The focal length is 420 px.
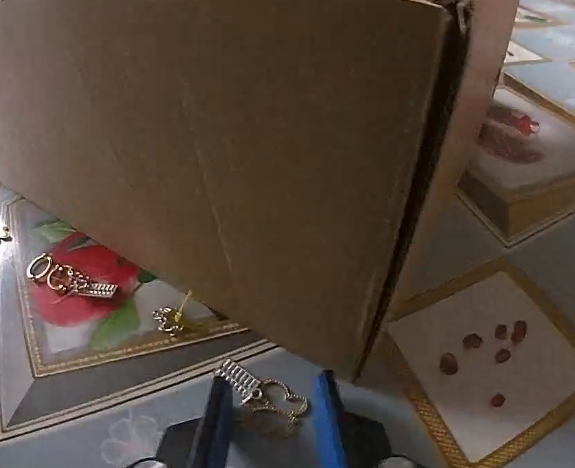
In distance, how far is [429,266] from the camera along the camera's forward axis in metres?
0.14

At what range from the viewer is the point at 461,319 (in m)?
0.13

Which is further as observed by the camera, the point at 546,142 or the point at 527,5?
the point at 527,5

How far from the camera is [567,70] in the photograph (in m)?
0.26

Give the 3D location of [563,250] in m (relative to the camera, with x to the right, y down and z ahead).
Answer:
(0.109, 0.003, 0.141)

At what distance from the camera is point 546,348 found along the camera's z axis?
0.376 feet

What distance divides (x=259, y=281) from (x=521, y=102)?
0.21 meters

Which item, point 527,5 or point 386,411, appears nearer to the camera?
point 386,411

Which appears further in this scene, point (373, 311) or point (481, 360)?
point (481, 360)

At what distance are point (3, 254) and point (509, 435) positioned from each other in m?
0.20

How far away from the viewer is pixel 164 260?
13.0 centimetres

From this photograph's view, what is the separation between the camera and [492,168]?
17.6 centimetres

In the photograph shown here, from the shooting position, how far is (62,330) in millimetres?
129

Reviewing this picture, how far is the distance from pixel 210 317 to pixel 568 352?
119mm

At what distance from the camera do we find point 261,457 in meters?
0.10

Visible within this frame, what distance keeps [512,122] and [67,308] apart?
0.752ft

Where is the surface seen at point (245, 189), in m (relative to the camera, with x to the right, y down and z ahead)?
(-0.008, -0.009, 0.083)
